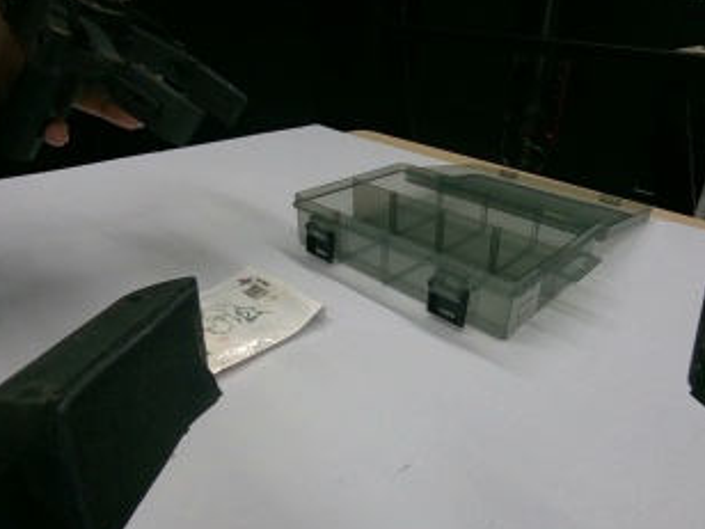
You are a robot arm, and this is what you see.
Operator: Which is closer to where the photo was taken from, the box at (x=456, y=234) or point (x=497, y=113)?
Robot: The box at (x=456, y=234), I think.
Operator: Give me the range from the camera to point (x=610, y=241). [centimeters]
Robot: It's roughly 40.7 centimeters from the lens.
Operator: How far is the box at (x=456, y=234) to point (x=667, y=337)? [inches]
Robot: 6.1 inches
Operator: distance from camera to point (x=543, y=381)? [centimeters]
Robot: 25.7 centimeters or so.
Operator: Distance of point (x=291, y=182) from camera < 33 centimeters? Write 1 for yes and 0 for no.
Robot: 0
